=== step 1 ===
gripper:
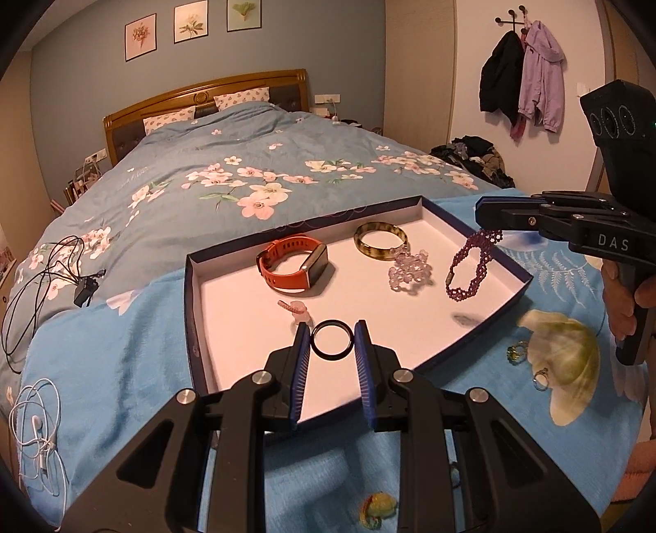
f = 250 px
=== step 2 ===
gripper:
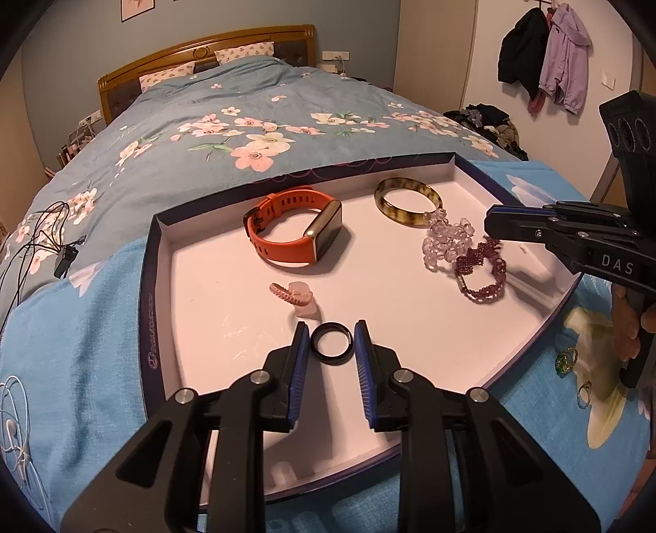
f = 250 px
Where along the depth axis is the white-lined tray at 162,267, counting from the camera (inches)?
5.7

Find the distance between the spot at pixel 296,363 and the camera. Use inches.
3.5

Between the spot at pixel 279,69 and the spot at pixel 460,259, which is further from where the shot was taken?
spot at pixel 279,69

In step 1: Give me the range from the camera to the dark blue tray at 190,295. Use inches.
7.6

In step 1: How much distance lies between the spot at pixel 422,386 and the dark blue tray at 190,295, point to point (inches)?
7.6

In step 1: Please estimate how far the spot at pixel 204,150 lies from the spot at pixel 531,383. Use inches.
47.4

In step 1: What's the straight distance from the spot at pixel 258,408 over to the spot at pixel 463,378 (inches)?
6.2

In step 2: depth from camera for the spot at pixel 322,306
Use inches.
5.7

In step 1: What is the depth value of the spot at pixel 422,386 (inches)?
2.8

